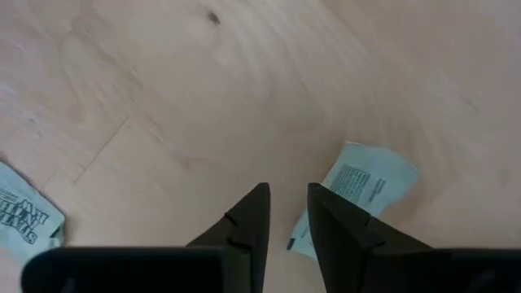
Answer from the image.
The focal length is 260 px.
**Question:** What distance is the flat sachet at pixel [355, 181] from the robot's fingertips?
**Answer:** roughly 3.2 centimetres

